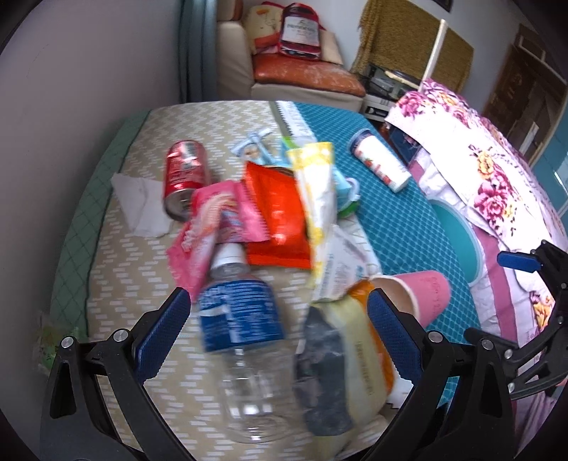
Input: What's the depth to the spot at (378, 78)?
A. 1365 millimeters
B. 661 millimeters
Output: A.
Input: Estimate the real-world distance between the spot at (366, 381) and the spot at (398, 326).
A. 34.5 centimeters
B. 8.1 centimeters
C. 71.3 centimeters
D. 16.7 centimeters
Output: B.
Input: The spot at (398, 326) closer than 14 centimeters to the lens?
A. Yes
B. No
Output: A.
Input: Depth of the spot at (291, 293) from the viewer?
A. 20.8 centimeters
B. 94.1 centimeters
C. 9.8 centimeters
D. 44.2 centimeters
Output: A.
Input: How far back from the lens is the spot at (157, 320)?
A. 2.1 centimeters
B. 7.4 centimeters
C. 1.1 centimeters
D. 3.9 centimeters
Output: B.
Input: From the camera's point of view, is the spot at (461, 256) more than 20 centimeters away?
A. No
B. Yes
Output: B.
